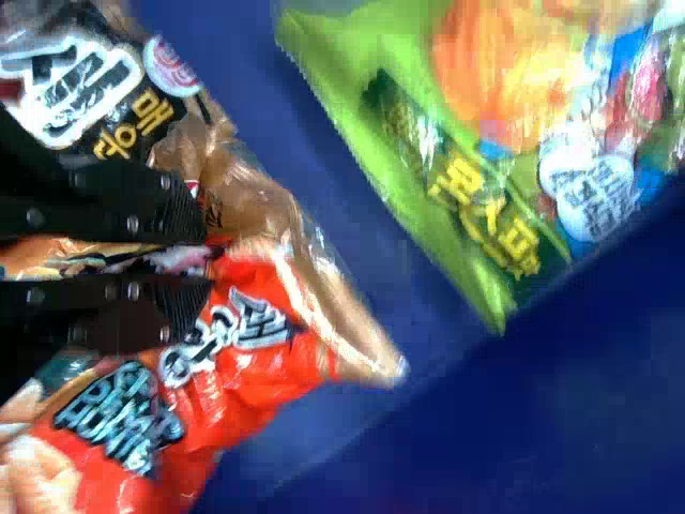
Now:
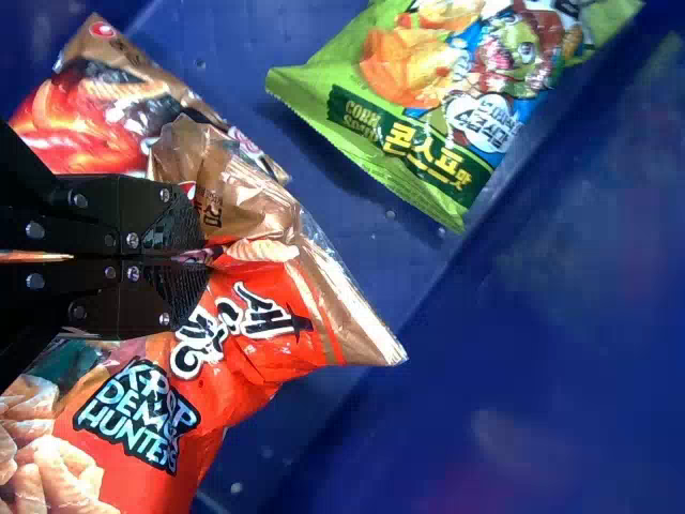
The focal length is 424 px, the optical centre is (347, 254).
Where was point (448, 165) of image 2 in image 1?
[516, 245]
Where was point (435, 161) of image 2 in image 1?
[499, 234]
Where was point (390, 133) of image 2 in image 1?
[445, 172]
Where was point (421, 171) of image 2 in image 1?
[472, 243]
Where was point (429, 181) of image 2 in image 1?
[479, 259]
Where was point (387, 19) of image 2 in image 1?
out of view
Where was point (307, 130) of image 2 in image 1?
[322, 117]
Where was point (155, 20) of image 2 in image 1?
out of view
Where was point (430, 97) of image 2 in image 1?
[524, 135]
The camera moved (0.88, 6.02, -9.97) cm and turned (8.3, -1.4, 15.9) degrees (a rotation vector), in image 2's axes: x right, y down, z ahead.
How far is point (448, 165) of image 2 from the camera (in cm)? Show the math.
Same point in image 1: (516, 245)
Lens distortion: small
With the camera's turn undone = (516, 245) rotated by (-8.3, 1.4, -15.9) degrees = (527, 258)
Shift in y = 258 - 165 = 93 px
Pixels from centre = 258 - 254 = 4 px
Depth = (focal length * move down - pixels from centre * move ahead) / shift = (424 * 6.02 - 4 * (-9.97)) / 93 = (2552.48 - (-39.88)) / 93 = 2592.36 / 93 = 27.9 cm
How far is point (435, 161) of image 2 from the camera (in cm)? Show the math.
Same point in image 1: (499, 234)
Lens distortion: small
With the camera's turn undone = (499, 234) rotated by (-8.3, 1.4, -15.9) degrees = (507, 252)
Shift in y = 252 - 161 = 91 px
Pixels from centre = 252 - 254 = -2 px
Depth = (focal length * move down - pixels from centre * move ahead) / shift = (424 * 6.02 - (-2) * (-9.97)) / 91 = (2552.48 - 19.94) / 91 = 2532.54 / 91 = 27.8 cm
